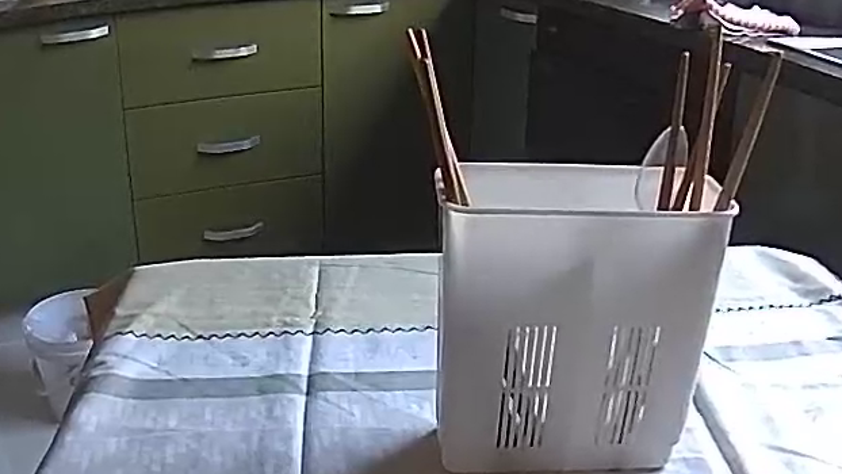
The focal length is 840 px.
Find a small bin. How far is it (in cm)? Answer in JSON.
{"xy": [577, 297], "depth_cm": 39.7}
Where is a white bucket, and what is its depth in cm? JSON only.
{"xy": [57, 328], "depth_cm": 169.6}
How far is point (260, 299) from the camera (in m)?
0.637
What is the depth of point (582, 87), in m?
1.676
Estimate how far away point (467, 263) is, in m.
0.391
